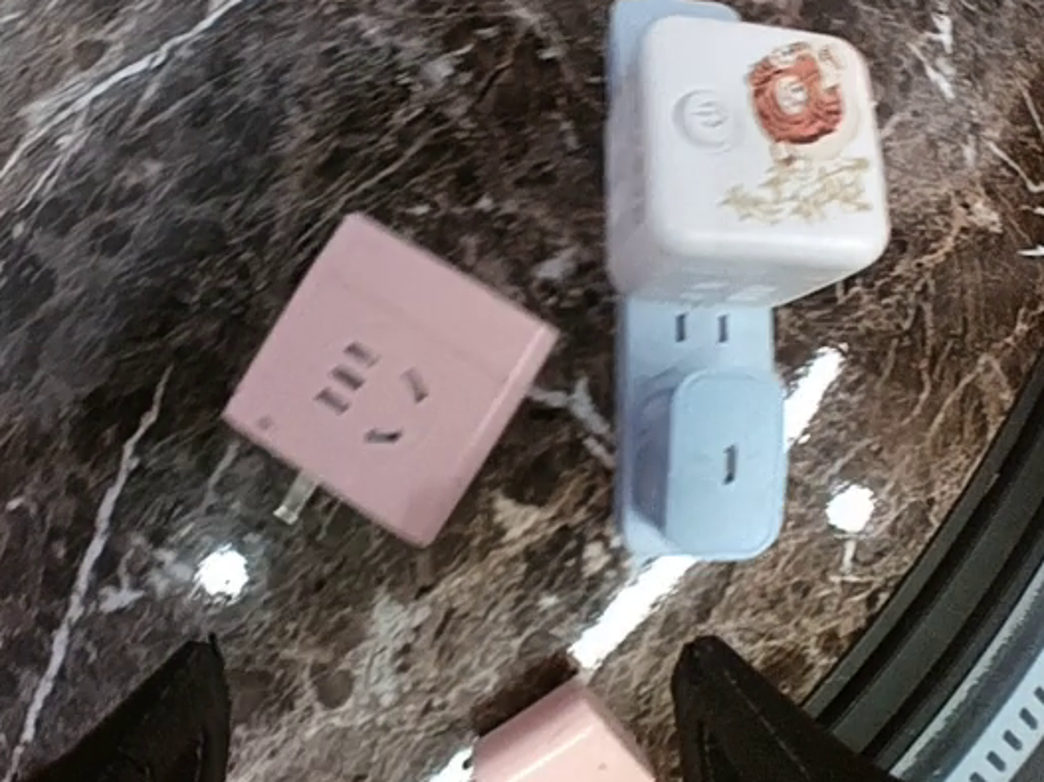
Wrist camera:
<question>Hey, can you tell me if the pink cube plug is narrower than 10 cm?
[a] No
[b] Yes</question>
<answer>b</answer>
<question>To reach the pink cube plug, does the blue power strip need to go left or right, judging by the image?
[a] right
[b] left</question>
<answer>b</answer>
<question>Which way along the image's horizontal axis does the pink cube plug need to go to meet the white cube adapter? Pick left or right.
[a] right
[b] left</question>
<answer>a</answer>
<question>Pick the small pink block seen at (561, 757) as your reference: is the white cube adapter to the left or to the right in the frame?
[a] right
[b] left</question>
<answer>a</answer>
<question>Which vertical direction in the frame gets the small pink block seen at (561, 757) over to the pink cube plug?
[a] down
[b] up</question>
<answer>b</answer>
